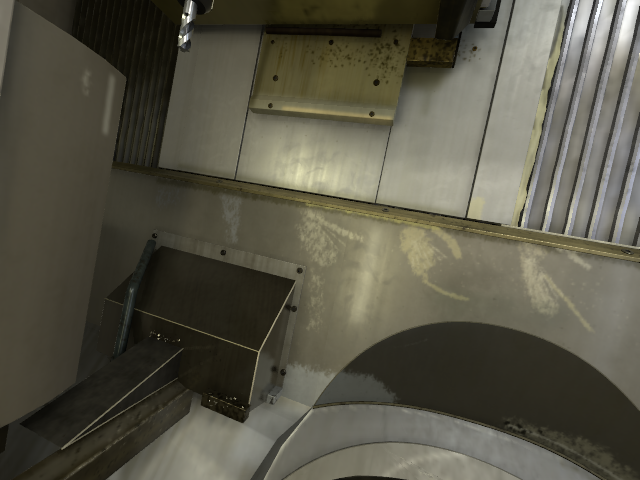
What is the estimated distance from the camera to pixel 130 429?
0.384 m

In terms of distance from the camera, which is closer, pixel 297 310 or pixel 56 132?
pixel 56 132

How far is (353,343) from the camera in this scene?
52.4 cm

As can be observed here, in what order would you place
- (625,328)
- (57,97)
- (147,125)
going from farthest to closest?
(147,125) > (625,328) > (57,97)

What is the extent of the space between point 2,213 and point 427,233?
51.9 centimetres

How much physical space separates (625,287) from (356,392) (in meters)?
0.451

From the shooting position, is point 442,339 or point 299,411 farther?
point 299,411

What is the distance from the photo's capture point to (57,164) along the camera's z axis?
279 mm

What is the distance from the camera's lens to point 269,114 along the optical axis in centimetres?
59.9

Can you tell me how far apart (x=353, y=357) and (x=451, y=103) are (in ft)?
1.599

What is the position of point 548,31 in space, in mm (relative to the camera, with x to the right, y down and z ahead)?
(370, -337, 464)

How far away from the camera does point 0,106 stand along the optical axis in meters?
0.233

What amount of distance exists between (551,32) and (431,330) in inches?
20.60

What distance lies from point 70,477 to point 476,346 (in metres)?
0.565

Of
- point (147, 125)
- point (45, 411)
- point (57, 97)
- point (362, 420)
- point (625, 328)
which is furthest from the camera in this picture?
point (147, 125)

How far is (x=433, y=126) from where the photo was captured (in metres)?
0.515

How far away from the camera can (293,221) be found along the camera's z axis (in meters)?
0.559

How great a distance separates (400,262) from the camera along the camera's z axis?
0.503 m

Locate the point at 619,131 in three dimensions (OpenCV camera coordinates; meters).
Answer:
(0.478, -0.173, 0.458)

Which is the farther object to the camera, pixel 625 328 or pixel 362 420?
pixel 362 420

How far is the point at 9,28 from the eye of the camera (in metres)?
0.222

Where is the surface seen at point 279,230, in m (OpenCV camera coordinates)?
(-0.080, -0.019, 0.567)

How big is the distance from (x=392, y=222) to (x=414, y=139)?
160 mm
